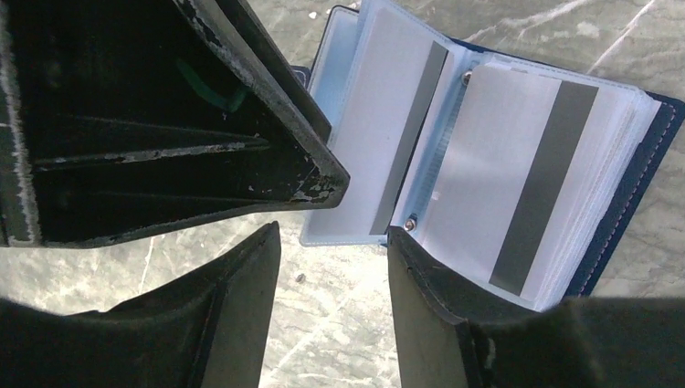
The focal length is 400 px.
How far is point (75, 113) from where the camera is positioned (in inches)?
3.25

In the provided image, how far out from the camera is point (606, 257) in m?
0.16

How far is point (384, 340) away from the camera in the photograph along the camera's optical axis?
20.7 cm

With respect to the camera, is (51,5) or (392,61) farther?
(392,61)

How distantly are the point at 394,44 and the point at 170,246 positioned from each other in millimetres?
208

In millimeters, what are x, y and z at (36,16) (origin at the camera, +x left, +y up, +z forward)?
(50, 29, 64)

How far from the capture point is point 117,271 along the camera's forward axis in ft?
0.99

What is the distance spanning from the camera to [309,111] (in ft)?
0.44

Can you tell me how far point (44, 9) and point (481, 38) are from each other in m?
0.16

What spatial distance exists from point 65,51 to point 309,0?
164 millimetres

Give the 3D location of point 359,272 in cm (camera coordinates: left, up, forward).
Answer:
(-0.9, -4.1, 21.1)

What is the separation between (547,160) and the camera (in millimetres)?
153

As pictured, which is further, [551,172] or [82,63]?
[551,172]

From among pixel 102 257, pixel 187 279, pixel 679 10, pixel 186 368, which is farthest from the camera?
pixel 102 257

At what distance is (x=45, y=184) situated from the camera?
0.08m

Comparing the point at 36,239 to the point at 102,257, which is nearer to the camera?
the point at 36,239

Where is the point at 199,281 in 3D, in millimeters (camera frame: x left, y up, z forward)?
(33, -20, 91)

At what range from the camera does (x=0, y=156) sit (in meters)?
0.07

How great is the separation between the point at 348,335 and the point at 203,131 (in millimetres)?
157

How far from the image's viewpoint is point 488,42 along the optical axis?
0.574 feet

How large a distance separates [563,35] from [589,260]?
94 millimetres

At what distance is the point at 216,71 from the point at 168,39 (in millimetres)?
11

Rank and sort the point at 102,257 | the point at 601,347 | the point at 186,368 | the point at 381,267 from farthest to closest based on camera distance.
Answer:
the point at 102,257
the point at 381,267
the point at 186,368
the point at 601,347
